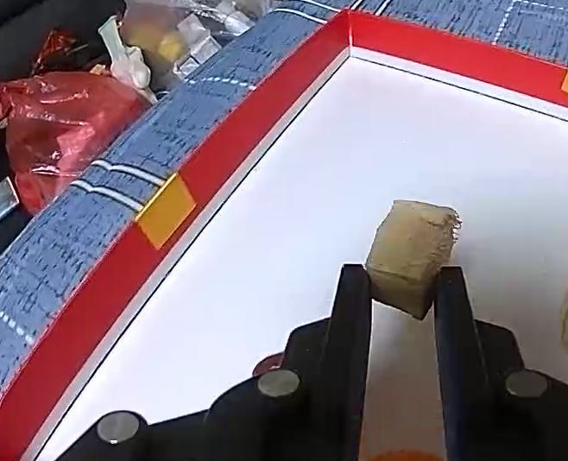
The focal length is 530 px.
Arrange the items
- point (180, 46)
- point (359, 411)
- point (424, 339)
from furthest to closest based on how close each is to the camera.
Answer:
point (180, 46) → point (424, 339) → point (359, 411)

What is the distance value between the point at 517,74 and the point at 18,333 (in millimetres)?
240

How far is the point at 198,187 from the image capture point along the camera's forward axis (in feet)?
0.677

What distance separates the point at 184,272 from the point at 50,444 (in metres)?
0.086

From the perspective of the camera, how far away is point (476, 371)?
8.3 cm

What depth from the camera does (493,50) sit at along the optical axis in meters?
0.216

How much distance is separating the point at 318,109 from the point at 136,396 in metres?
0.150

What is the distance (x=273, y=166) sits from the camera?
0.228m

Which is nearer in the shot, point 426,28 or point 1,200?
point 426,28

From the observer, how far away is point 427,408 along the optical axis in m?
0.158

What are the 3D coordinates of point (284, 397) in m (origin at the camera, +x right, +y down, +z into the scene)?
(-0.001, 0.027, 0.082)

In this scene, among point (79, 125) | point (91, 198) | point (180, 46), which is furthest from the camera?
point (180, 46)

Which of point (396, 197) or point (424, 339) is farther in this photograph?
point (396, 197)

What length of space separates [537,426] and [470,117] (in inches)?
7.23

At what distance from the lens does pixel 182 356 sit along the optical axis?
0.184 meters

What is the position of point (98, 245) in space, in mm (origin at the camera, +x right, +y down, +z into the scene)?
(-75, 8, 208)

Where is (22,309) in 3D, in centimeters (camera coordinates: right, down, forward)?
(-10.7, 3.5, 19.6)

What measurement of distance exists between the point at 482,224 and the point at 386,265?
0.306 feet

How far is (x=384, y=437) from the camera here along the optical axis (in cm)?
15.6

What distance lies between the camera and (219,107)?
9.77 inches

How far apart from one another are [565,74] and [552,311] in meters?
0.107

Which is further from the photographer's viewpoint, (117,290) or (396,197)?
(396,197)

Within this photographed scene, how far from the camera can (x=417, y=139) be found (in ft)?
0.737
